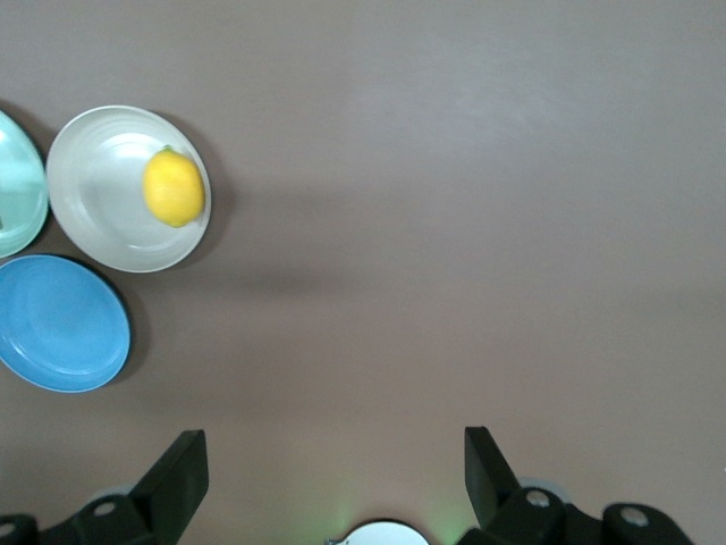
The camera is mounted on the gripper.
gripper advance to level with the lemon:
33.5 cm
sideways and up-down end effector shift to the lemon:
19.8 cm left, 12.7 cm up
